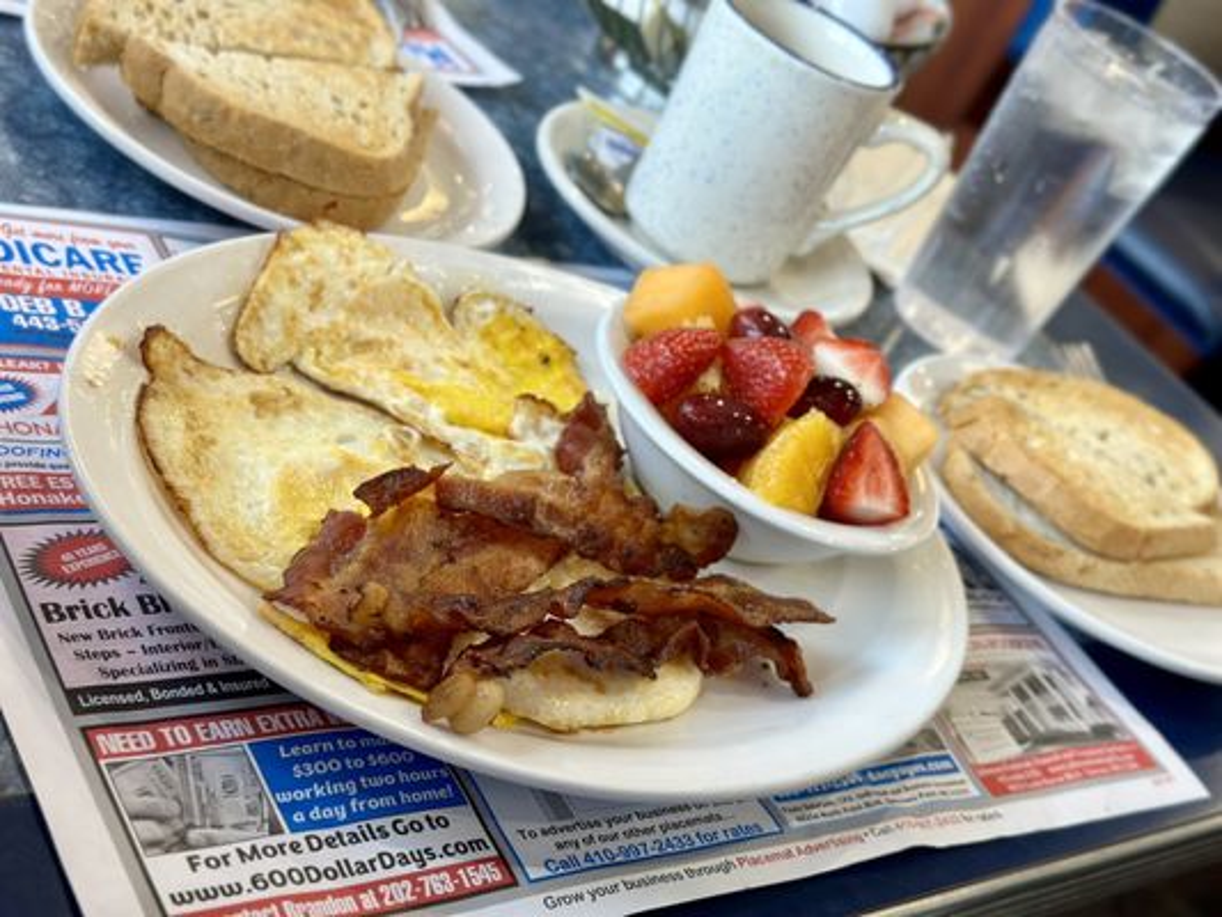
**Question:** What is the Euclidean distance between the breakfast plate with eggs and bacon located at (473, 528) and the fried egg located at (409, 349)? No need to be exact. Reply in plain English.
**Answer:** The estimated distance from the fried egg located at (409, 349) to the breakfast plate with eggs and bacon located at (473, 528) is 0.10 m.

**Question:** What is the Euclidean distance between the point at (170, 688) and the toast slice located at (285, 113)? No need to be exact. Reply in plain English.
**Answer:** The estimated distance from the toast slice located at (285, 113) to the point at (170, 688) is 0.25 m.

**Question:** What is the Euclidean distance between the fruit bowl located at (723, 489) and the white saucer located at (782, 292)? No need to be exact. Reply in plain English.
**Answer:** The estimated distance from the white saucer located at (782, 292) to the fruit bowl located at (723, 489) is 0.26 m.

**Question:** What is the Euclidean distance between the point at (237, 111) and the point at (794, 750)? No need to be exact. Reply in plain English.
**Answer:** The estimated distance from the point at (794, 750) to the point at (237, 111) is 0.31 m.

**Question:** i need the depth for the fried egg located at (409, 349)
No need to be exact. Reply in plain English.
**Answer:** Along the camera's viewing axis, the fried egg located at (409, 349) is 0.62 m out.

